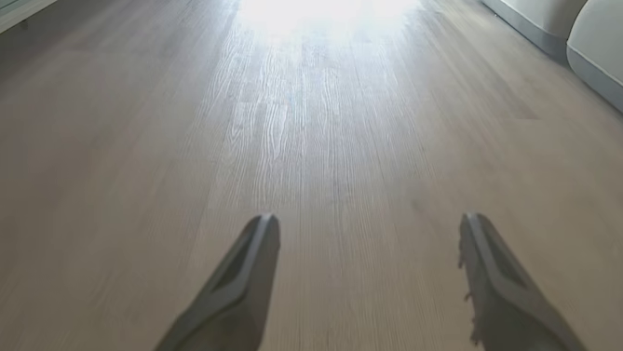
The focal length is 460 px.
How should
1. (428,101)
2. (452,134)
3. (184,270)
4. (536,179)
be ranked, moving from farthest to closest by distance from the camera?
1. (428,101)
2. (452,134)
3. (536,179)
4. (184,270)

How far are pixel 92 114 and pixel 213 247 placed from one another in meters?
0.59

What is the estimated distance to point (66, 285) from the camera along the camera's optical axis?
2.472 feet

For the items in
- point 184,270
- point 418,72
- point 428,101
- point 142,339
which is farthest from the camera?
point 418,72

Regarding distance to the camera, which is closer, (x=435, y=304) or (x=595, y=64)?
(x=435, y=304)

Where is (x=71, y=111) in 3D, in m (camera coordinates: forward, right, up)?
(1.202, -0.582, 0.158)

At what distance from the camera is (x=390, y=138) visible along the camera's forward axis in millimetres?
1161

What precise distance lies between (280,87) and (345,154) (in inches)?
15.83

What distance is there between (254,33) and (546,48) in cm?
116.6

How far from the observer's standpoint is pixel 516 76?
1563 millimetres

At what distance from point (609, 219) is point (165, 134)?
40.65 inches

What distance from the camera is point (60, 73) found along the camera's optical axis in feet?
4.55

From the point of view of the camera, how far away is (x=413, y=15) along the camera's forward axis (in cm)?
213.1

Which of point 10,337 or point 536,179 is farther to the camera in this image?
point 536,179

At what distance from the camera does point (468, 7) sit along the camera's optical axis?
233.4 centimetres

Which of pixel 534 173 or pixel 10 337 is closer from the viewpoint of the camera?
pixel 10 337

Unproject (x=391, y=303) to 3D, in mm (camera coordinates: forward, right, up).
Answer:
(723, 128, -206)

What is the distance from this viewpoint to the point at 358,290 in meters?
0.75

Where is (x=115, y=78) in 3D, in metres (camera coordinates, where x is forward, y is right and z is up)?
(1.366, -0.546, 0.273)

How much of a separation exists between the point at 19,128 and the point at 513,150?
119.3 cm

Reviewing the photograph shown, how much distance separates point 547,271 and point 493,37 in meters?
1.44

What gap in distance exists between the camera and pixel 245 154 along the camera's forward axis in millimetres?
1073

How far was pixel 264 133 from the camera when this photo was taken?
1156 millimetres
